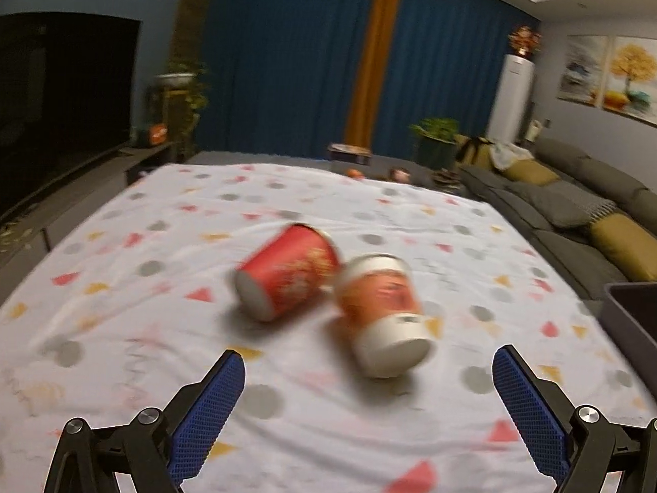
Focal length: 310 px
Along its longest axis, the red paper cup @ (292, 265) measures ninety-five millimetres.
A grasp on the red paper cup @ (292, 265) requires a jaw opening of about fifty-eight millimetres.
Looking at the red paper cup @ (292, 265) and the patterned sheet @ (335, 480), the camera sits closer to the patterned sheet.
